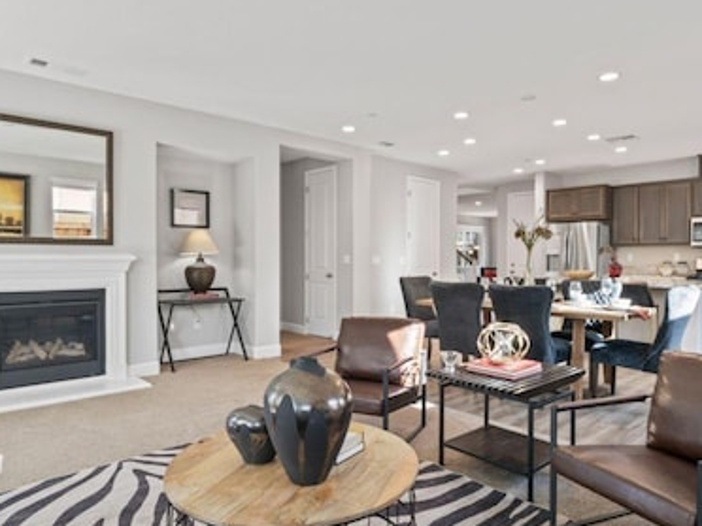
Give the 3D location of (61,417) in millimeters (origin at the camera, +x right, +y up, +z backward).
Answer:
(-2100, -1133, -3884)

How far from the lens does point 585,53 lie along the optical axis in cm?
379

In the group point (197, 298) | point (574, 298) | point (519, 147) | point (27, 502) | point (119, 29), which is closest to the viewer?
point (27, 502)

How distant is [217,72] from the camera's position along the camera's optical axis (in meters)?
4.33

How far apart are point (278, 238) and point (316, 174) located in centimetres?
173

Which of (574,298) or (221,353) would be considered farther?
(221,353)

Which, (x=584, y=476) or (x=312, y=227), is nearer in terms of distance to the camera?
(x=584, y=476)

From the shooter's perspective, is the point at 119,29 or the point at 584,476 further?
the point at 119,29

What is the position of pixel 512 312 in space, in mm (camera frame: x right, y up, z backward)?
(1179, -360, -3760)

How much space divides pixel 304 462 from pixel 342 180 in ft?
19.2

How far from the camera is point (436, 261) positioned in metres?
8.59

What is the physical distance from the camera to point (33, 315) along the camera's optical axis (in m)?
4.53

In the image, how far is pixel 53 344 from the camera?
468 centimetres

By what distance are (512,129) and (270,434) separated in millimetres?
5222

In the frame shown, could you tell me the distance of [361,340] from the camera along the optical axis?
3459 mm

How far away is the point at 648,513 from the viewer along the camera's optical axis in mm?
1785

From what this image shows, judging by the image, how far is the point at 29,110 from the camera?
4.56 metres

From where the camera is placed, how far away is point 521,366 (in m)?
2.79

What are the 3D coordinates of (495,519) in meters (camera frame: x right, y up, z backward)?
(0.65, -1.15, -2.31)

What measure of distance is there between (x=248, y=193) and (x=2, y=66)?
2493 millimetres

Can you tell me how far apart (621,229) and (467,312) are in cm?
541

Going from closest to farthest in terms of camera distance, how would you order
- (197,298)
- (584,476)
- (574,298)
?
(584,476), (574,298), (197,298)

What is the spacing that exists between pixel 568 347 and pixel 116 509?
3477 mm
